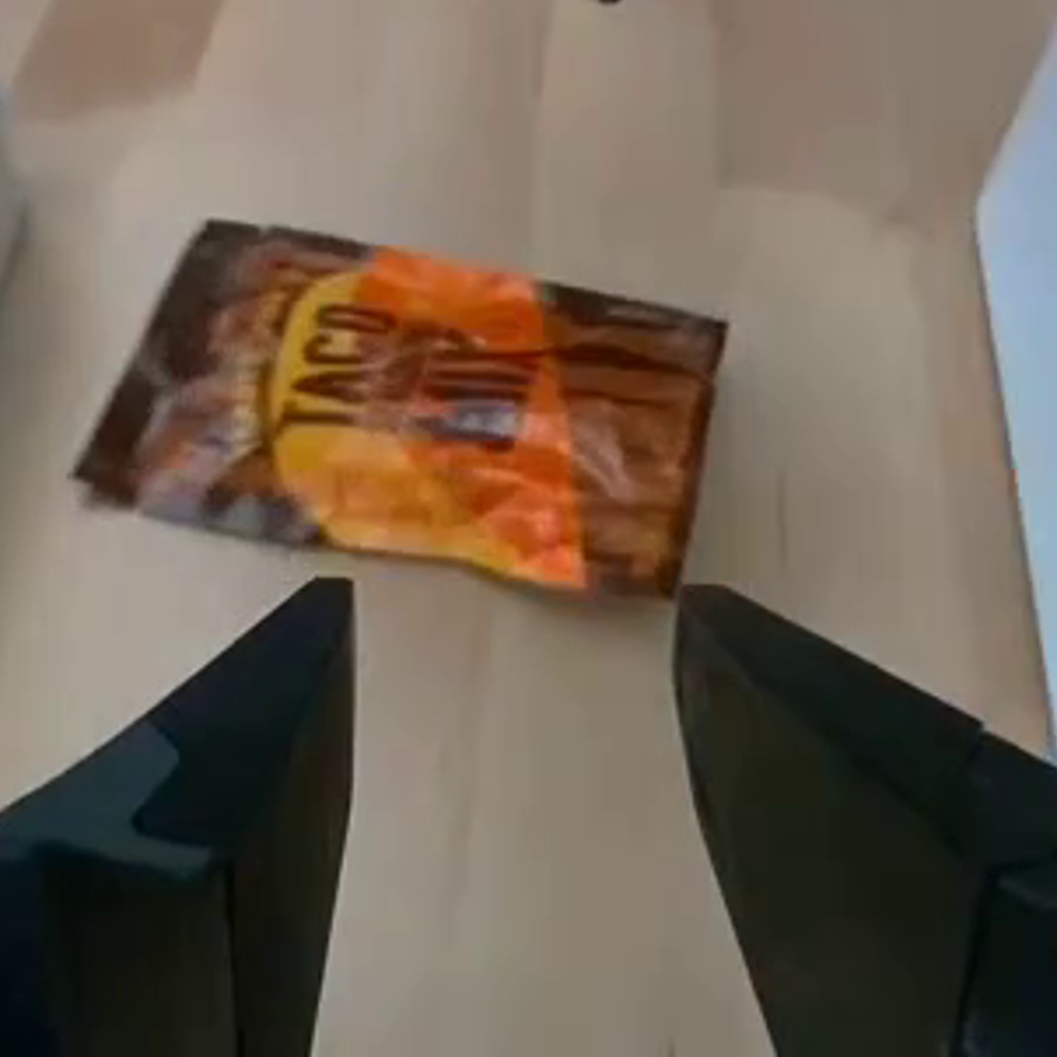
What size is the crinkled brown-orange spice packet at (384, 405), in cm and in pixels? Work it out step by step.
Physical size: about 12.3 cm
Edge pixels: (136, 355), (698, 468)
Apparent size = sqrt((698 - 136)^2 + (468 - 355)^2) = 573 px
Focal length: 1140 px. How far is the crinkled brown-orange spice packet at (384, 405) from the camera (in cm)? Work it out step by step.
Distance = focal length * physical size / apparent size = 1140 * 12.3 / 573 = 24.5 cm
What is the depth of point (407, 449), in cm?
23.4
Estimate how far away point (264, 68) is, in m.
0.307
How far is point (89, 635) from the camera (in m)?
0.218
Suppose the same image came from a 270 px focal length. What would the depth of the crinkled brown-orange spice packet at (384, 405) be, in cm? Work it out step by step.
Distance = focal length * physical size / apparent size = 270 * 12.3 / 573 = 5.8 cm
